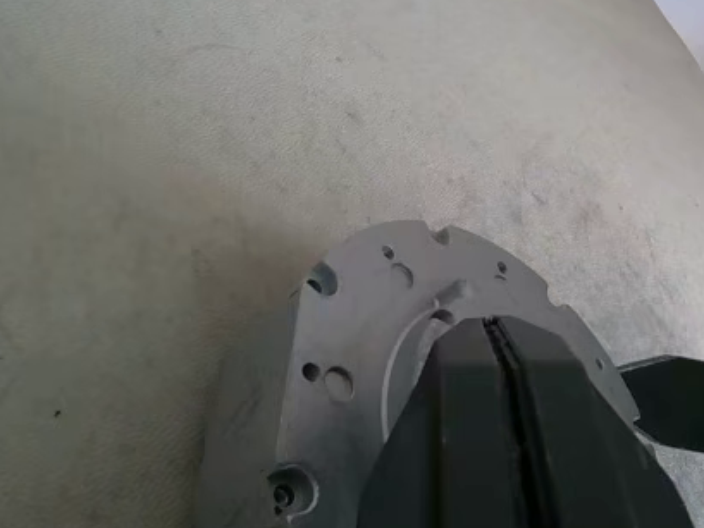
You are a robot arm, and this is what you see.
**Question:** Give me the depth of the lid at (377, 327). Measure in millimeters. Answer in JSON.
**Answer:** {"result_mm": 111}

**Question:** Give me the depth of pixel (481, 250). Measure in millimeters. Answer in JSON.
**Answer:** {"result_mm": 142}

**Question:** Give me the depth of pixel (90, 212). Measure in millimeters. Answer in JSON.
**Answer:** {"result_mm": 122}

**Question:** Give me the depth of pixel (322, 453). Measure in millimeters. Answer in JSON.
**Answer:** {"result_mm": 92}

**Question:** Give me the depth of pixel (193, 489). Measure in millimeters. Answer in JSON.
**Answer:** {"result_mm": 107}

